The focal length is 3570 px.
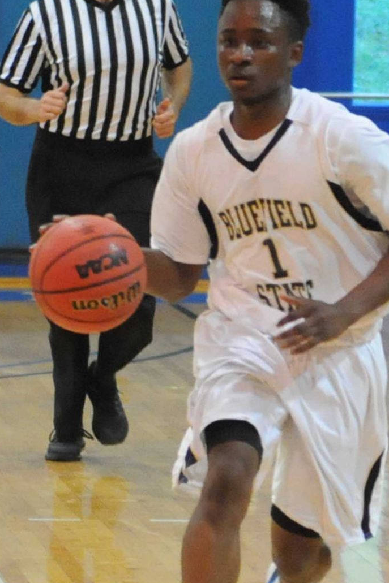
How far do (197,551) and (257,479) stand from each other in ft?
0.92

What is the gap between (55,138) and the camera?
13.2 metres

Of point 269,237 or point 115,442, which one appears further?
point 115,442

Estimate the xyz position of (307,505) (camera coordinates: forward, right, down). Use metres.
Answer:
(7.55, 0.24, 0.45)

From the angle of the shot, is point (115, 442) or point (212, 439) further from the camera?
point (115, 442)

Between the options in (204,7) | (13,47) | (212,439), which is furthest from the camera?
(204,7)

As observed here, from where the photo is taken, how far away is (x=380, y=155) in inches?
293

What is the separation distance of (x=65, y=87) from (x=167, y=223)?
479 centimetres

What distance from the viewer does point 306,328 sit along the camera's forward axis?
7.22 meters

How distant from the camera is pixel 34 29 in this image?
13.0 m

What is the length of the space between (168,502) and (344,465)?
14.8 feet

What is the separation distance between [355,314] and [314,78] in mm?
16789

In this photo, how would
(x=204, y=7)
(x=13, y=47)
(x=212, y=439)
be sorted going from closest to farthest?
(x=212, y=439), (x=13, y=47), (x=204, y=7)

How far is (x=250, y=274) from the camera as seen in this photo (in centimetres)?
764

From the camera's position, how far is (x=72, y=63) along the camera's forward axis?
13059mm

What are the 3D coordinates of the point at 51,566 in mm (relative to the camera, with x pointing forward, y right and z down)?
(10225, -409, 791)

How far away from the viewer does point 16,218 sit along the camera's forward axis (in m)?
23.6

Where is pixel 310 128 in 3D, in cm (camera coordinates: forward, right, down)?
(758, 25, -35)

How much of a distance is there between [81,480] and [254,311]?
5072mm

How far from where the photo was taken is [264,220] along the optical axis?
24.9 feet

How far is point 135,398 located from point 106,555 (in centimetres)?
522

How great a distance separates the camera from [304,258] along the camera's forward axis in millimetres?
7564

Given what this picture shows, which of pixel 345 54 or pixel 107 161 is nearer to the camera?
pixel 107 161
